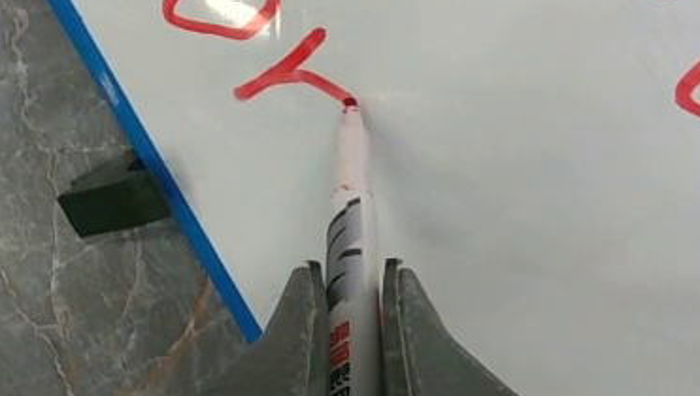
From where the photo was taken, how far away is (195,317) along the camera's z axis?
0.249 metres

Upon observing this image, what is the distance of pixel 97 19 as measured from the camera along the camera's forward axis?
0.202 m

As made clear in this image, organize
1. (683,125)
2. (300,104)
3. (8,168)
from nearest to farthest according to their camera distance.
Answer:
(683,125) → (300,104) → (8,168)

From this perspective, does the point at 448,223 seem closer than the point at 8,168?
Yes

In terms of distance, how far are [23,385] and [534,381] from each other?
14.3cm

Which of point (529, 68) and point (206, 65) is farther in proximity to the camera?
point (206, 65)

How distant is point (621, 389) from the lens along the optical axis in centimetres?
19.8

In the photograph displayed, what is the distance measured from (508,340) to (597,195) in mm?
46

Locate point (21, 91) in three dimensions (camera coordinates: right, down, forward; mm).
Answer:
(-90, -29, 225)

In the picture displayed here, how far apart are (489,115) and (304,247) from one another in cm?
6.1

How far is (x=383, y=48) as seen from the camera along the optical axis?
0.180 meters

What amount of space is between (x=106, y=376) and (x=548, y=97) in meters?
0.153

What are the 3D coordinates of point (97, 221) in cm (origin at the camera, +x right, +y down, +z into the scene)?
(-6.5, 0.6, 21.3)

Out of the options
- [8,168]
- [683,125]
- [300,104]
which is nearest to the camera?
[683,125]

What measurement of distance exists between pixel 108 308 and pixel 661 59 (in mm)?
165

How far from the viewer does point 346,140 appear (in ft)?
0.580

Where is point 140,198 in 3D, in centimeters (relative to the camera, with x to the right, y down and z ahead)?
(-5.2, 0.0, 20.5)

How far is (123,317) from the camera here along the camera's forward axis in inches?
9.53

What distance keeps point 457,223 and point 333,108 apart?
0.040 meters

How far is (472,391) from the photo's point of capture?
0.087 m

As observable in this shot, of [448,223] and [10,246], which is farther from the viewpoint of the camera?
[10,246]

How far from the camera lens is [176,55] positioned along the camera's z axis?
0.652 ft

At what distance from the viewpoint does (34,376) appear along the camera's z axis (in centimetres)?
23.6
